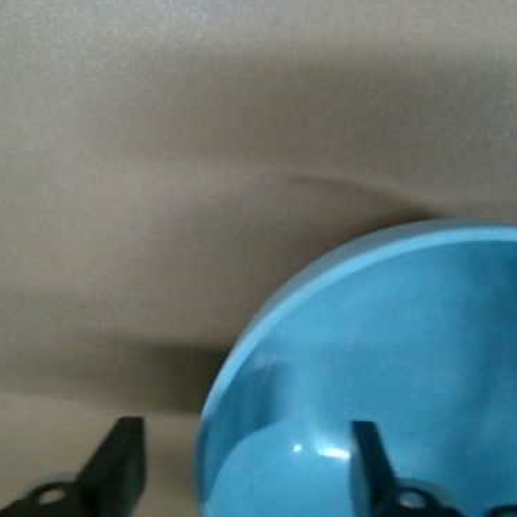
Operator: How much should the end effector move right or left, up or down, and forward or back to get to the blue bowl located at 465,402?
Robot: Right: 7.4 cm, up: 1.0 cm and forward: 2.5 cm.
